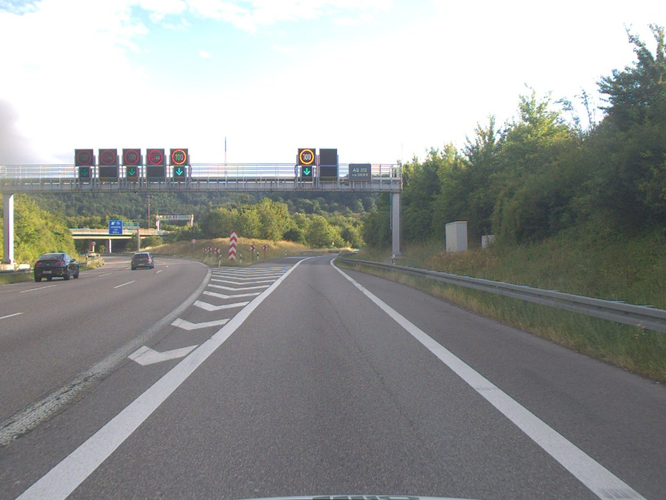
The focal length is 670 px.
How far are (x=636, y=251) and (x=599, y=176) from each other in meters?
3.68

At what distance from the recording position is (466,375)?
28.1ft

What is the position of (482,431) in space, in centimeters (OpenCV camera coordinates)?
(132, 152, 594)

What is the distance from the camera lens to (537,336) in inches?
505

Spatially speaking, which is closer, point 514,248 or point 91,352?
point 91,352

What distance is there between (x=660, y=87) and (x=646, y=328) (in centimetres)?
1913

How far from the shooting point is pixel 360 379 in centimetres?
819

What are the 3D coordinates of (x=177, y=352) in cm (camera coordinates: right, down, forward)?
(-234, 147, 1011)

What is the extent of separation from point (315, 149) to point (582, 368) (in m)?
43.6

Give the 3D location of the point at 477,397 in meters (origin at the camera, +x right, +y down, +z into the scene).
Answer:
(1.57, 1.53, 7.31)

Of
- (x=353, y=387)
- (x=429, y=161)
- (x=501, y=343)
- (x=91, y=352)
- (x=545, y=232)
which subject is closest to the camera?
(x=353, y=387)

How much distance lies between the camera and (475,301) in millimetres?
18168

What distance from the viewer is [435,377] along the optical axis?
27.7ft

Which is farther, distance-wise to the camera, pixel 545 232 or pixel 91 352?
pixel 545 232

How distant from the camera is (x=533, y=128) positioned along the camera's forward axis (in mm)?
40780

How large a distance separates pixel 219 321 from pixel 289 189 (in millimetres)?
38211

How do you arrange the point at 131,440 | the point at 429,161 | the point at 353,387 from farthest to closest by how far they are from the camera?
1. the point at 429,161
2. the point at 353,387
3. the point at 131,440

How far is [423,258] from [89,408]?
126 feet

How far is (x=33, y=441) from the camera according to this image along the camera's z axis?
541 cm

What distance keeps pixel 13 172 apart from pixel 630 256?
47208 mm

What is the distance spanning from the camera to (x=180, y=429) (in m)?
5.87

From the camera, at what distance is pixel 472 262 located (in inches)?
1265

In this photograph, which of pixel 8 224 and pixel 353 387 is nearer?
pixel 353 387
